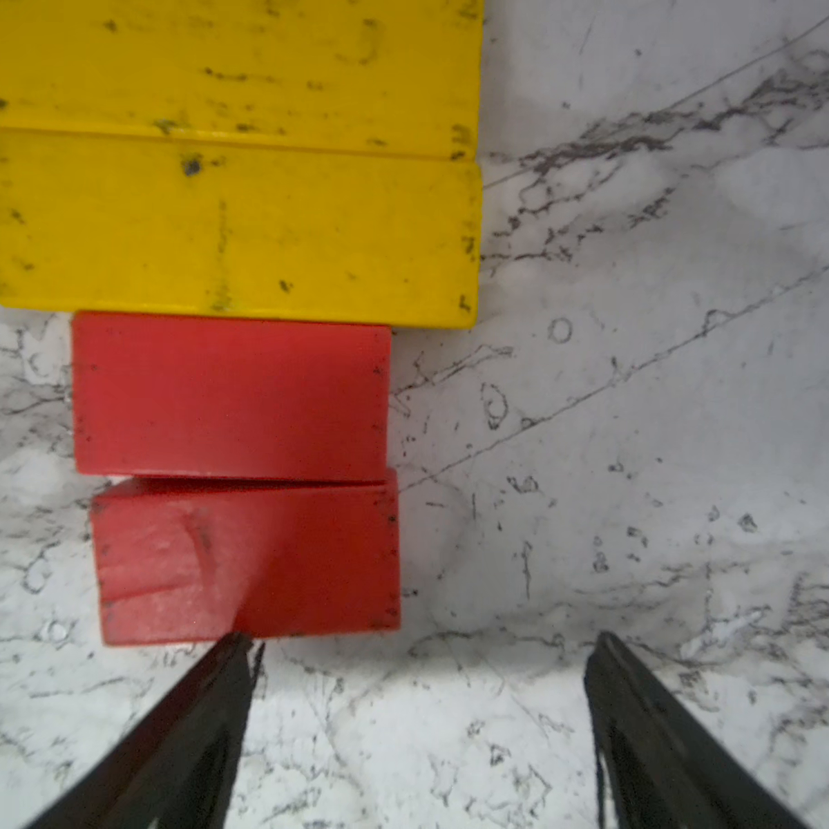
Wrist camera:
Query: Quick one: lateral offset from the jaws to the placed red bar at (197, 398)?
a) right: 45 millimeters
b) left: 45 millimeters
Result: b)
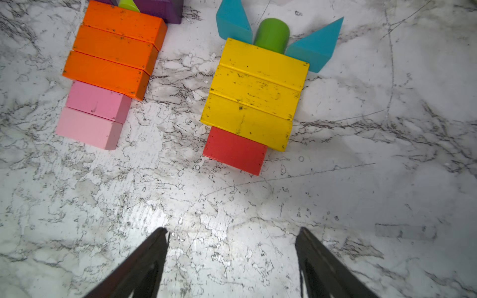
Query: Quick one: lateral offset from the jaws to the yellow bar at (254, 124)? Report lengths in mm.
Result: right: 20 millimeters
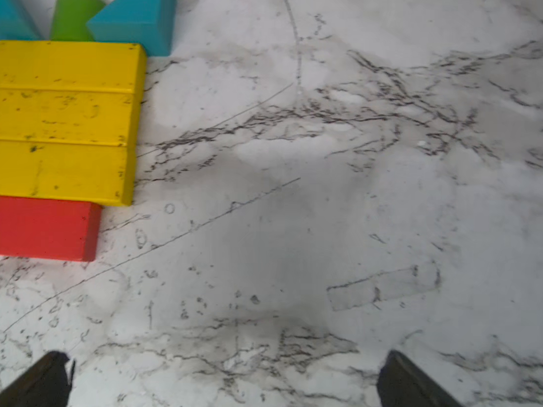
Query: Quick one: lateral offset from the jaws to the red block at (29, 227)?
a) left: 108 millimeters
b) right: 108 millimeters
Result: a)
